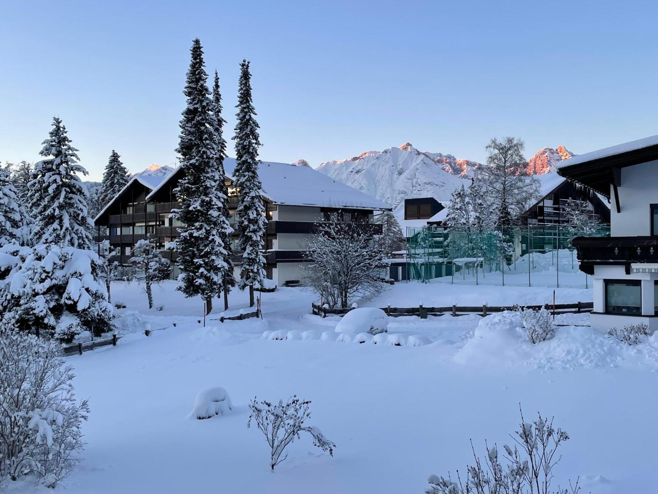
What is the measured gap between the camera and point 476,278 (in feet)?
117

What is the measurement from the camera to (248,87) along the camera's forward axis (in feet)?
120

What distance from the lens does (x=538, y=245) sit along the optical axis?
48.6 m

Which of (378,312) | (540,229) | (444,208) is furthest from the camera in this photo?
(444,208)

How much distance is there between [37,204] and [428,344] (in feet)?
78.4

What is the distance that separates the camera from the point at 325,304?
35125 millimetres

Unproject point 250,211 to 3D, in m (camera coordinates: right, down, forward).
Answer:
(-5.65, -2.56, 36.06)

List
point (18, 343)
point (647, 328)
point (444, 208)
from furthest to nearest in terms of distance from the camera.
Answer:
point (444, 208) → point (647, 328) → point (18, 343)

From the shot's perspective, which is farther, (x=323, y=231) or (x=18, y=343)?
(x=323, y=231)

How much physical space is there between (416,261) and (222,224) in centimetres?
1679

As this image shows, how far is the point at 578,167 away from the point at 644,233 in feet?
10.3

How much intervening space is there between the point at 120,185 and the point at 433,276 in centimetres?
4215

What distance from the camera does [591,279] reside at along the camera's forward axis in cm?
3356

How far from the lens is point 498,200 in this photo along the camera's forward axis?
50344 millimetres

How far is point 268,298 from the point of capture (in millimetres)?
41531

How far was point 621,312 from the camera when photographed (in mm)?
17375

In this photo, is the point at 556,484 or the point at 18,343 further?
the point at 18,343

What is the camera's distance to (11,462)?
25.6 ft

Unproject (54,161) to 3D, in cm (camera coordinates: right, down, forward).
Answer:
(-1551, -483, 2822)

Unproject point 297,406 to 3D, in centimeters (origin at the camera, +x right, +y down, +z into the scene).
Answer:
(-78, 394, 1237)

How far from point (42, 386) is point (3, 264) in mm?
18751

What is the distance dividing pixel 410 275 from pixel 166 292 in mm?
22350
